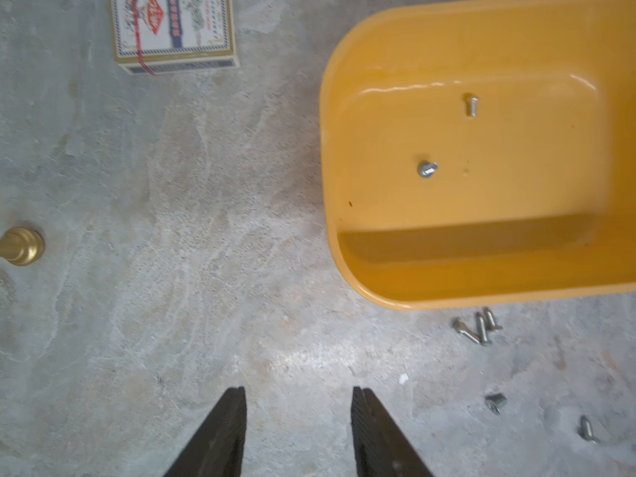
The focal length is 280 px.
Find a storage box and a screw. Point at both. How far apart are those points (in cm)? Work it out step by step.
Storage box: at (174, 33), depth: about 19.9 cm
Screw: at (496, 401), depth: about 23.8 cm
Gap across the image: about 37.0 cm
Depth gap = 23.8 - 19.9 = 3.9 cm
Distance = sqrt(gap across the image^2 + depth gap^2) = sqrt(37.0^2 + 3.9^2) = 37.2 cm
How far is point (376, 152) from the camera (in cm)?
22.0
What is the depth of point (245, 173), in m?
0.225
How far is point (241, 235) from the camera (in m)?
0.228
